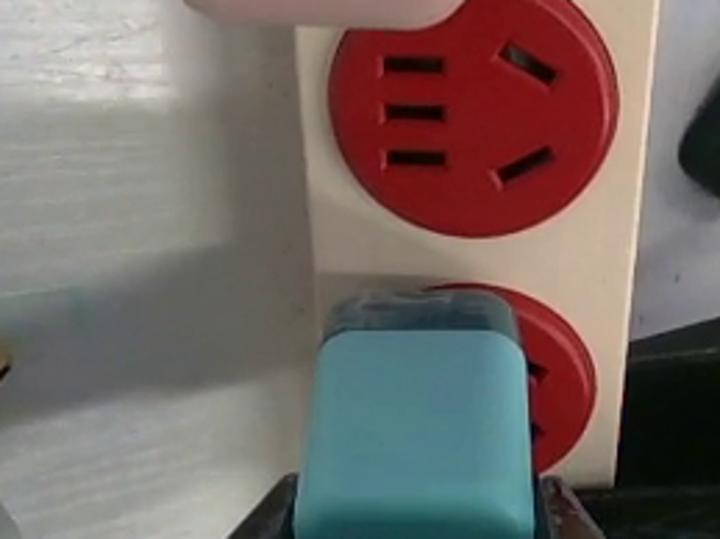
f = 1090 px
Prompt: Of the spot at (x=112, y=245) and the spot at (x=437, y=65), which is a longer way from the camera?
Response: The spot at (x=112, y=245).

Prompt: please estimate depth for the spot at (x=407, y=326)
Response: Around 14.2 centimeters.

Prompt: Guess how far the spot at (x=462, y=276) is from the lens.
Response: Around 15.0 centimeters.

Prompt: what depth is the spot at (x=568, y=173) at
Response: Around 13.7 centimeters.

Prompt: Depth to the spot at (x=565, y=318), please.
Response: Around 15.2 centimeters.

